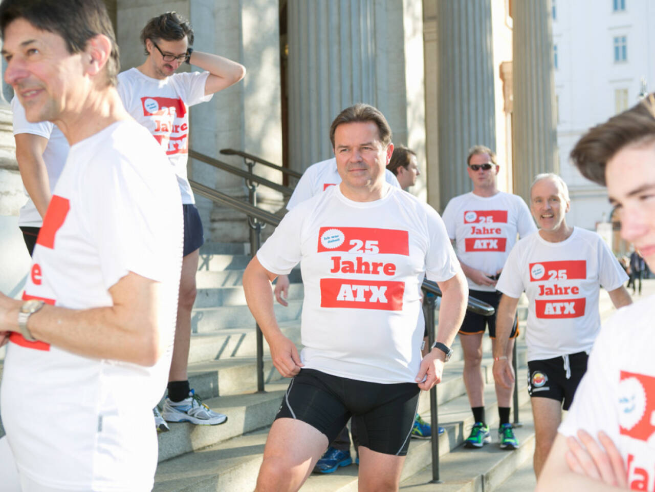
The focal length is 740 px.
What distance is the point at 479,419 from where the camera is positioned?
18.0 feet

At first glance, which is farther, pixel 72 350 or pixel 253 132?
pixel 253 132

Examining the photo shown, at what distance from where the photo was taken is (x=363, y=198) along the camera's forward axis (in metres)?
3.10

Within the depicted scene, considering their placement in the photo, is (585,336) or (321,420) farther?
(585,336)

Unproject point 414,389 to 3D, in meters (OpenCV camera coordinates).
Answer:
(0.36, 0.59, 3.04)

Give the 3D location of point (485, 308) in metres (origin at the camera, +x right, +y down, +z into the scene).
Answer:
(0.96, 0.38, 4.51)

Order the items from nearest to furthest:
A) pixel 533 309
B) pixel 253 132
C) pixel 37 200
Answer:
1. pixel 37 200
2. pixel 533 309
3. pixel 253 132

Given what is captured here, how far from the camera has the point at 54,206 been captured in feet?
5.16

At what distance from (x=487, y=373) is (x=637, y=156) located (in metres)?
6.27

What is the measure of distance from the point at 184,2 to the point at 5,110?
342 cm

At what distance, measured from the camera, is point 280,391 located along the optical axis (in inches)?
186

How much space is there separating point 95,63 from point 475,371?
14.6 feet

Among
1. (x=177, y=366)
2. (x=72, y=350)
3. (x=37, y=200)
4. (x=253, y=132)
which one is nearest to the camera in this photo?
(x=72, y=350)

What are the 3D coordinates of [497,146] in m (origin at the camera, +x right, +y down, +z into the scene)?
(2.76, -1.61, 12.00)

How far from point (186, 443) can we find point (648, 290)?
23804 mm

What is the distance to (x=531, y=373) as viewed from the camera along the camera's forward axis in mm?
4322

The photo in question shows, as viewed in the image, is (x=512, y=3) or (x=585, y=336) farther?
(x=512, y=3)

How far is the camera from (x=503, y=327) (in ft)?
14.4

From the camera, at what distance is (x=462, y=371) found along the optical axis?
22.7ft

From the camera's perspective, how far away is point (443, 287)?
10.7 ft

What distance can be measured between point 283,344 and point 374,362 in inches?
14.6

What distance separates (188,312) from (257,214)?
0.99 meters

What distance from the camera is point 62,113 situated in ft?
5.18
